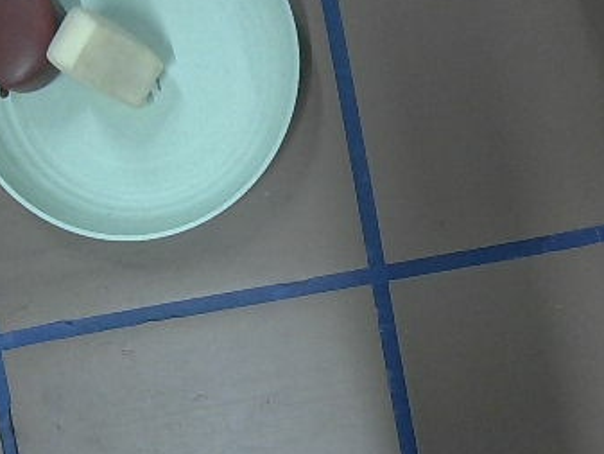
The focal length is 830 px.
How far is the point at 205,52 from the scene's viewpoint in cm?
49.4

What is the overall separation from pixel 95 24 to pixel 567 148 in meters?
0.276

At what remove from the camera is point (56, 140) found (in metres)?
0.498

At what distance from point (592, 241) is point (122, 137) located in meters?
0.285

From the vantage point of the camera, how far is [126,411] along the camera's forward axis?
50.4cm

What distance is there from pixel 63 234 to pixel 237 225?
4.21 inches

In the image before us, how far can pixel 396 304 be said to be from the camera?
49.6 cm

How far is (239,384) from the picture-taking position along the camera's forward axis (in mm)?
501

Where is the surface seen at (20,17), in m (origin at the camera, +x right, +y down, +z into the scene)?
(-0.157, -0.117, 0.461)

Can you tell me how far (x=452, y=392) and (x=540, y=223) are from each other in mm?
113

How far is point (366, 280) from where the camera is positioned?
1.628ft

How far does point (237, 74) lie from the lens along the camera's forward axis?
1.616 ft

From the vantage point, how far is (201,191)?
0.491m

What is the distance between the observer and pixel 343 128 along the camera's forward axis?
0.495m

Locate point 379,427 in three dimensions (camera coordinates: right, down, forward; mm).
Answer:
(46, 121, 498)

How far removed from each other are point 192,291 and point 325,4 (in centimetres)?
18.8

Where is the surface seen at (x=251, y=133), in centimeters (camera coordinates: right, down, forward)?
(-3.0, -5.5, 48.8)

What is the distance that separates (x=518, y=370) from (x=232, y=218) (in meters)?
0.194
